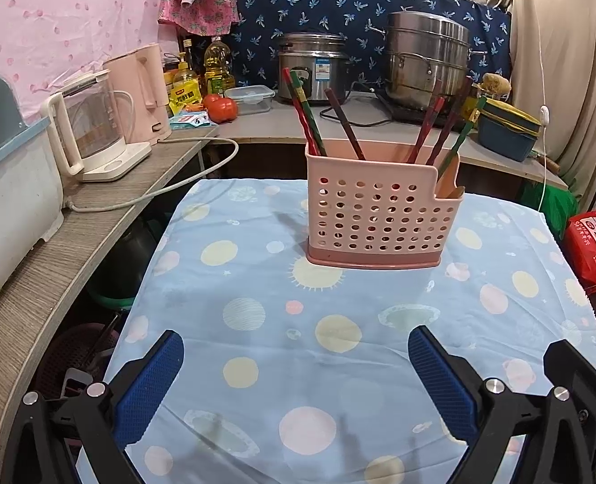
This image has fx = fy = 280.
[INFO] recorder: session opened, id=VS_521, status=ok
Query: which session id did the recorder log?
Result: VS_521
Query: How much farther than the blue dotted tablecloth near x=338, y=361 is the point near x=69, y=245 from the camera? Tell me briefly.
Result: Looks like 4.9 cm.
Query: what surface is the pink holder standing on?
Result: It's on a table covered with a light blue cloth with a spotted, space-style print.
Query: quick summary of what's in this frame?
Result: A pink perforated holder with red, green and dark sticks in it sits on a covered table, with kitchen appliances and pots on the counters around it.
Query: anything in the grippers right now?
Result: No, nothing held
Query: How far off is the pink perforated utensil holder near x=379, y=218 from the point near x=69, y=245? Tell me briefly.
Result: Straight line: 42.0 cm.
